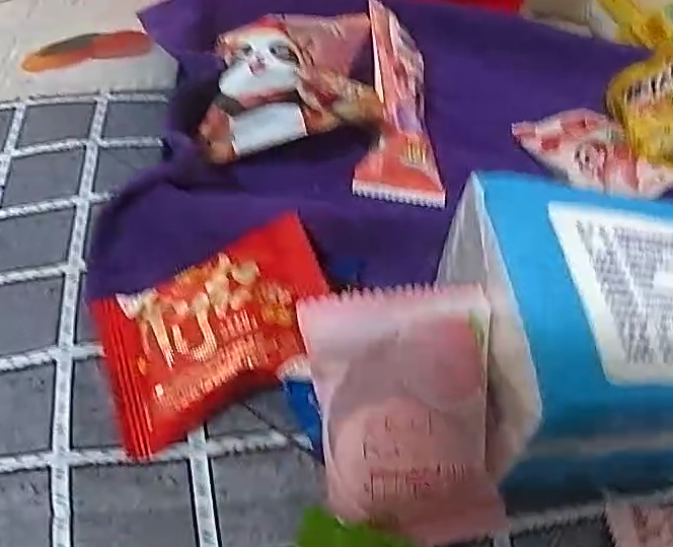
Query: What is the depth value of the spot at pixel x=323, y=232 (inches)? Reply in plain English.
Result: Looks like 8.1 in.
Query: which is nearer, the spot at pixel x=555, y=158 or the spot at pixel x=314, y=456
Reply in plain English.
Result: The spot at pixel x=314, y=456 is closest.
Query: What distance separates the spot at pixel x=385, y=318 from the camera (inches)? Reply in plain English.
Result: I'd say 6.5 in.
